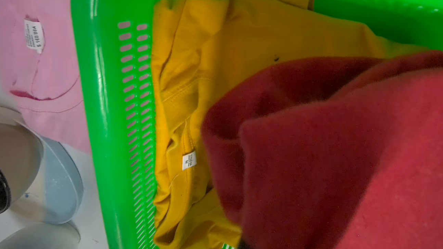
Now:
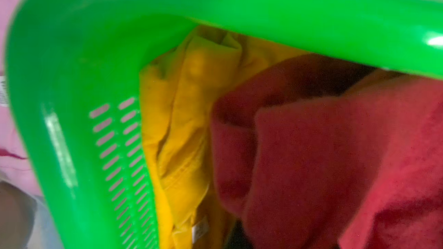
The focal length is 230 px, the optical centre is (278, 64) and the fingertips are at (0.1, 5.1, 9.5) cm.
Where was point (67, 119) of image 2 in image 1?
[104, 21]
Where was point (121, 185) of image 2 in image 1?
[132, 92]
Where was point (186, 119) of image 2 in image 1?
[184, 48]
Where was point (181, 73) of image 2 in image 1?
[183, 10]
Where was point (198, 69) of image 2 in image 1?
[195, 11]
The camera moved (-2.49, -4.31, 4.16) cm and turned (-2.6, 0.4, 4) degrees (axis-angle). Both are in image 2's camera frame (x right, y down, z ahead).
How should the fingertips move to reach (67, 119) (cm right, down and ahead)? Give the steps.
Match in image 1: (104, 21)
Lens distortion: small
Without the rotation = (104, 21) rotated by (2.6, -0.4, -4) degrees = (97, 22)
Shift in y = 22 - 119 = -97 px
Pixels from centre = 22 - 64 = -42 px
Depth = (focal length * move down - pixels from centre * move ahead) / shift = (230 * (-4.31) - (-42) * 4.16) / (-97) = (-991.3 - (-174.72)) / (-97) = -816.58 / (-97) = 8.4 cm
Right of the camera = (x - centre x) * depth / focal length = (67 - 278) * 8.4 / 230 = -7.7 cm
Down from the camera = (y - centre y) * depth / focal length = (119 - 64) * 8.4 / 230 = 2.0 cm
Offset = (right, down, depth) - fingertips = (-7.7, 2.0, 8.4) - (0.1, 5.1, 9.5) = (-7.8, -3.1, -1.1) cm
If I closed now, would that point be between the fingertips? no
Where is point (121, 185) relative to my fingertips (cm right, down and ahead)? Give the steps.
Match in image 1: (132, 92)
Lens distortion: small
Without the rotation = (132, 92) rotated by (2.6, -0.4, -4) degrees = (132, 92)
Shift in y = 92 - 185 = -93 px
Pixels from centre = 92 - 64 = 28 px
Depth = (focal length * move down - pixels from centre * move ahead) / shift = (230 * (-4.31) - 28 * 4.16) / (-93) = (-991.3 - 116.48) / (-93) = -1107.78 / (-93) = 11.9 cm
Right of the camera ≈ -8.1 cm
Down from the camera ≈ 5.9 cm
Offset = (right, down, depth) - fingertips = (-8.1, 5.9, 11.9) - (0.1, 5.1, 9.5) = (-8.2, 0.8, 2.4) cm
If I closed now, would that point be between the fingertips? no
